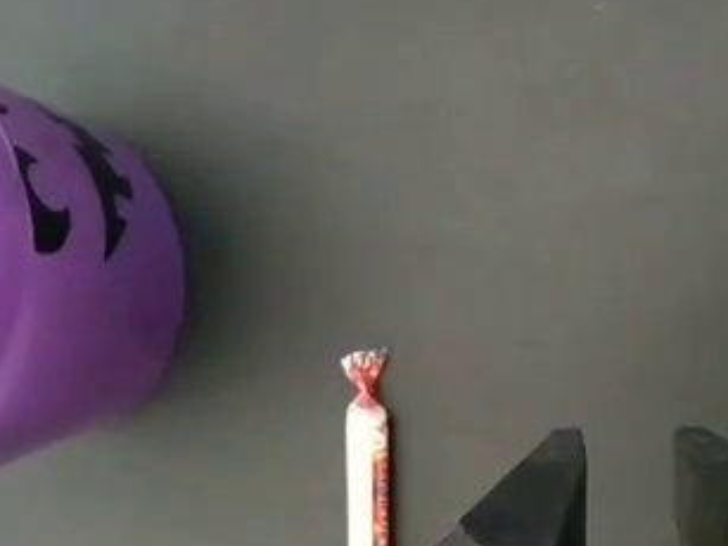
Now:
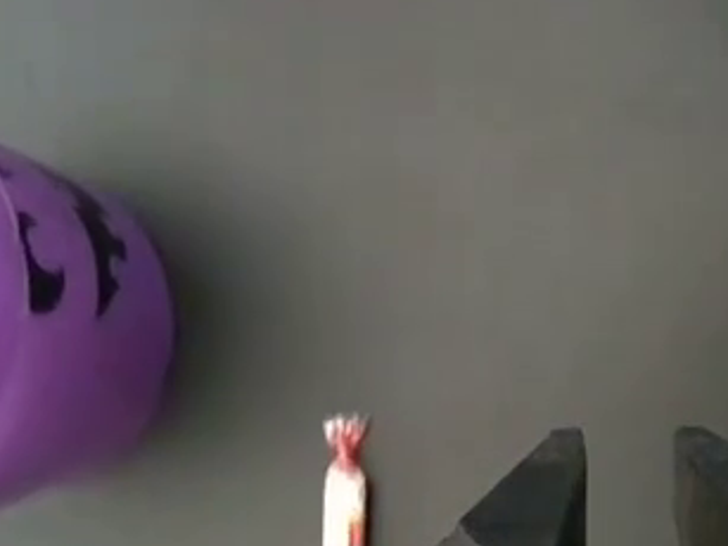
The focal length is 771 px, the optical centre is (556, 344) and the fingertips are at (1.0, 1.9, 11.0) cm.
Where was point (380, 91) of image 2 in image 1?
[384, 14]
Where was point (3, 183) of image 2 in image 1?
[1, 122]
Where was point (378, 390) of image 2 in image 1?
[395, 324]
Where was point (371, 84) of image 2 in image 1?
[374, 7]
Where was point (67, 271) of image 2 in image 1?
[72, 211]
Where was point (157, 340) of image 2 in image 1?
[169, 280]
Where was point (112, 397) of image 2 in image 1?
[125, 343]
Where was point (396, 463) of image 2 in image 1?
[416, 397]
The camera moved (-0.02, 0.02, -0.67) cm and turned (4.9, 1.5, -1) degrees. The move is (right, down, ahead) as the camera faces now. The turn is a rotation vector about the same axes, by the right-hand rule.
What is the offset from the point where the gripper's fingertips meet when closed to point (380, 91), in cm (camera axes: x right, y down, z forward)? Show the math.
Match in image 1: (384, 14)
Lens distortion: small
With the camera's turn undone = (384, 14) rotated by (-4.9, -1.5, 1) degrees = (374, 85)
Shift in x = 374 − 380 = -6 px, too small to triangulate
Depth by eye ≈ 24.9 cm
Right of the camera = (x − centre x) × depth ÷ focal length = (380 − 556) × 24.9 ÷ 771 = -5.7 cm
Down from the camera = (y − centre y) × depth ÷ focal length = (91 − 344) × 24.9 ÷ 771 = -8.2 cm
Offset = (right, down, depth) − fingertips = (-5.7, -8.2, 24.9) − (1.0, 1.9, 11.0) = (-6.7, -10.1, 13.9) cm
Between the fingers? no
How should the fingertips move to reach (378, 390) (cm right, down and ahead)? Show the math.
Match in image 1: (395, 324)
Lens distortion: small
With the camera's turn undone = (395, 324) rotated by (-4.9, -1.5, 1) degrees = (373, 387)
Shift in x = 373 − 378 = -5 px, too small to triangulate
Depth by eye ≈ 25.0 cm
Right of the camera = (x − centre x) × depth ÷ focal length = (378 − 556) × 25.0 ÷ 771 = -5.8 cm
Down from the camera = (y − centre y) × depth ÷ focal length = (390 − 344) × 25.0 ÷ 771 = 1.5 cm
Offset = (right, down, depth) − fingertips = (-5.8, 1.5, 25.0) − (1.0, 1.9, 11.0) = (-6.8, -0.4, 14.0) cm
Between the fingers? no
